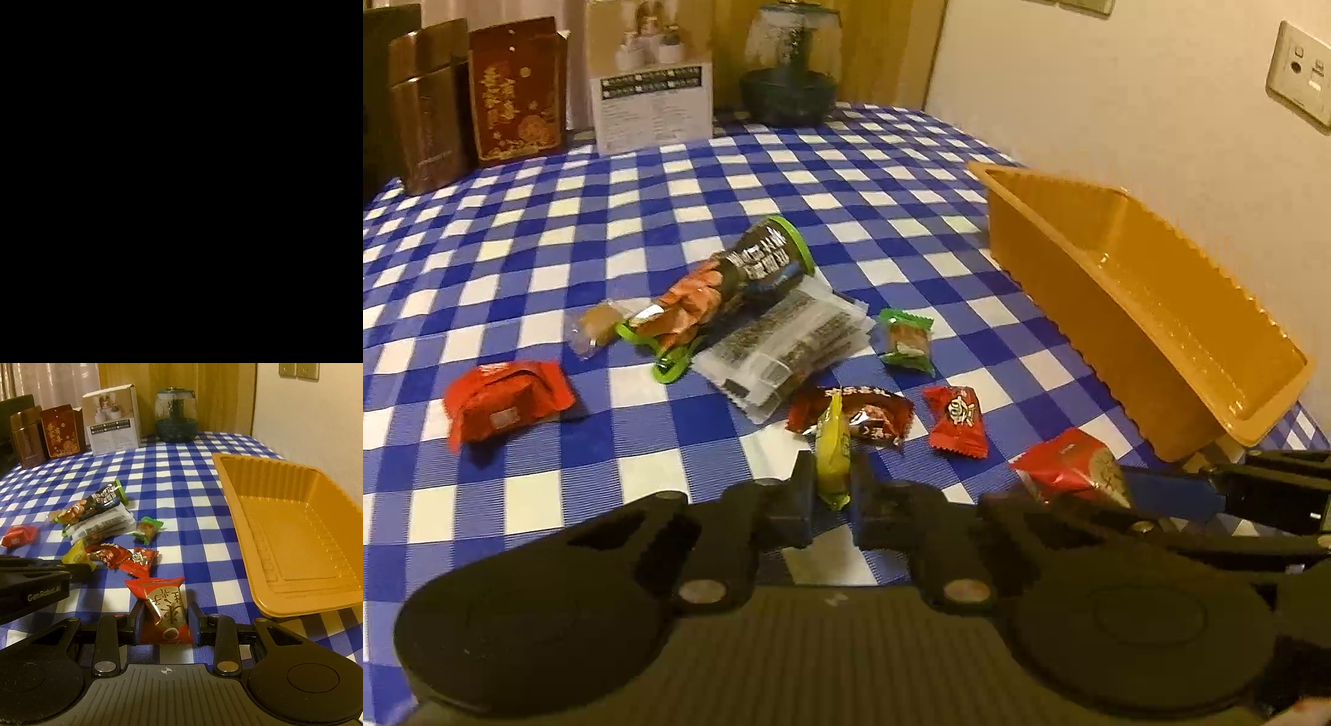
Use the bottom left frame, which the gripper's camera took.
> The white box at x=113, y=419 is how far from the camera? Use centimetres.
~44.9 centimetres.
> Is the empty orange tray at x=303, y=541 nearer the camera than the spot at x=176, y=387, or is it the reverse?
The empty orange tray at x=303, y=541.
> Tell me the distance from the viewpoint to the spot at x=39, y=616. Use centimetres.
~17.0 centimetres.
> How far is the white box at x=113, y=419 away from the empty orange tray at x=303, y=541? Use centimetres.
~50.5 centimetres.
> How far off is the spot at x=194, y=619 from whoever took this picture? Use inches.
~4.1 inches.
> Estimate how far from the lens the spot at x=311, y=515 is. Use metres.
~0.302 metres.
